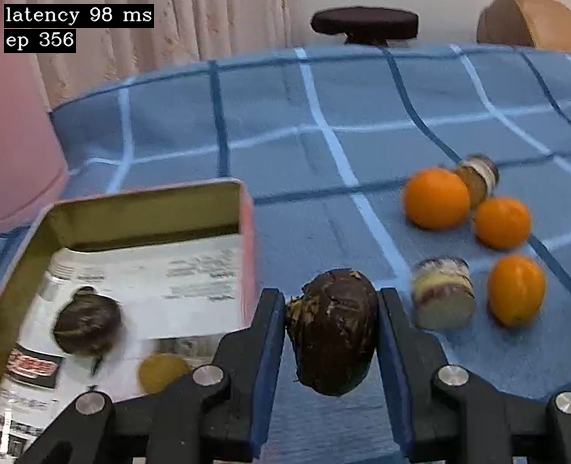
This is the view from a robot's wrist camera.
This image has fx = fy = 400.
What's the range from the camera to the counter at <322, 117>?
The camera's distance to the counter at <322, 117> comes out to 40.4cm.
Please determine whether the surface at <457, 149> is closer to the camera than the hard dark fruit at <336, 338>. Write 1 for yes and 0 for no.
0
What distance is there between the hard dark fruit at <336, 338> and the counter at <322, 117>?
In the real scene, the hard dark fruit at <336, 338> and the counter at <322, 117> are separated by 33.8cm, point to point.
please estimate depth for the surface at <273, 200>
The surface at <273, 200> appears at a camera distance of 30.9cm.
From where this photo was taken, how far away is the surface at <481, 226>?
The z-distance from the camera to the surface at <481, 226> is 23.9cm.
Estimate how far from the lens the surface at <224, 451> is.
The z-distance from the camera to the surface at <224, 451> is 7.1cm.
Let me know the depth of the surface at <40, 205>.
The depth of the surface at <40, 205> is 32.4cm.
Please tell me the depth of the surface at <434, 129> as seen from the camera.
The camera's distance to the surface at <434, 129> comes out to 38.4cm.
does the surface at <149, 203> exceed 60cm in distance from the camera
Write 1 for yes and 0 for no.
0
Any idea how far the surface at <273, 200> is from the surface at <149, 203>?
Taking depth into account, the surface at <273, 200> and the surface at <149, 203> are 9.8cm apart.
